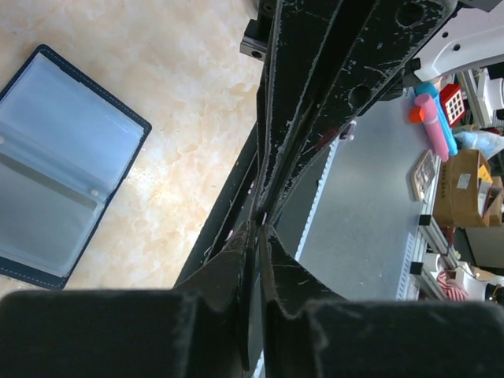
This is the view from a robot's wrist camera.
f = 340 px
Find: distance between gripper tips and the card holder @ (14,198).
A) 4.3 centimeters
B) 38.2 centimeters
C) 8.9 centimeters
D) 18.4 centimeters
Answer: D
